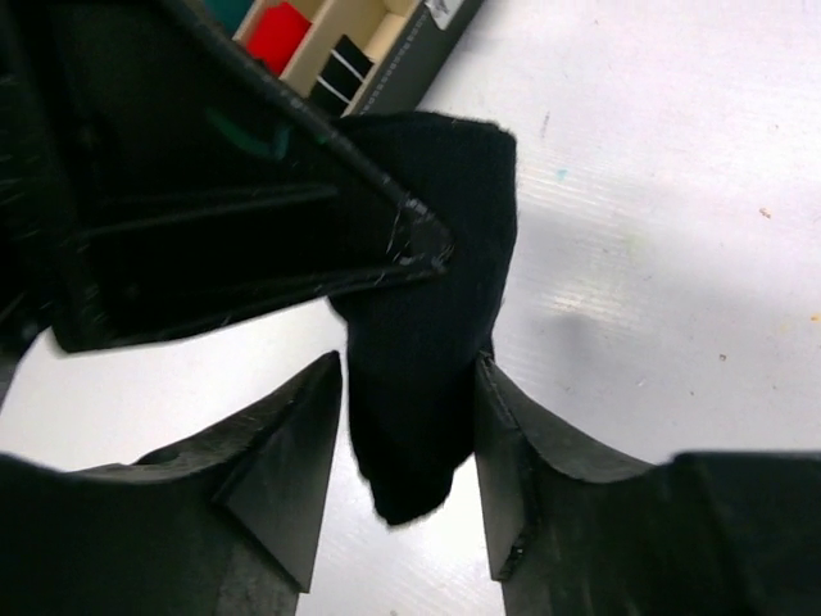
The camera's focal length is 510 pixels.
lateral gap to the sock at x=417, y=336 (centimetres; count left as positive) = -0.4
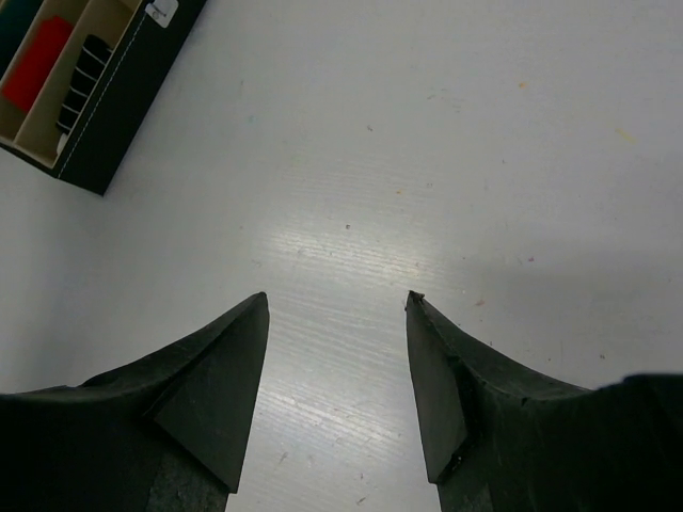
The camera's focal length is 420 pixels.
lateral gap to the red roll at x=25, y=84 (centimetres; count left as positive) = +28.7
